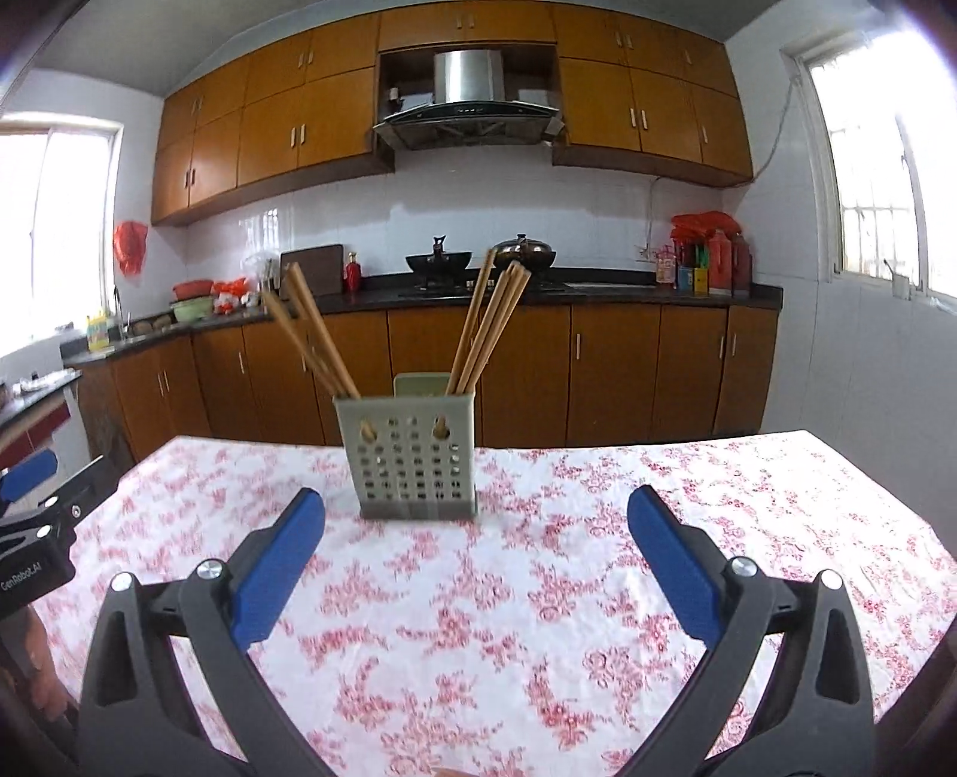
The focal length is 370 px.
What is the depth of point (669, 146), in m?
1.29
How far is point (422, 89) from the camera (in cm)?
152.3
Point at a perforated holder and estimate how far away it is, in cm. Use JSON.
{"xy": [410, 449], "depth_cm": 33.0}
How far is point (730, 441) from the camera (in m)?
0.48
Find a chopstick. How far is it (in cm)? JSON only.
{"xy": [300, 295], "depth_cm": 26.2}
